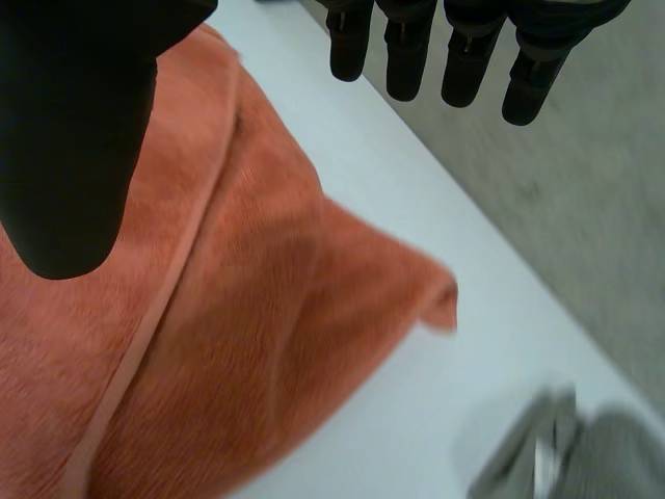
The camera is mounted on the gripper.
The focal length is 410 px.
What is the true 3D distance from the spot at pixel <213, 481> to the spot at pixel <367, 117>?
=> 511 mm
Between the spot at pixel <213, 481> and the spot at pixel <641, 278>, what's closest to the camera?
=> the spot at pixel <213, 481>
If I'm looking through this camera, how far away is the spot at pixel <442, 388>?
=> 313 mm
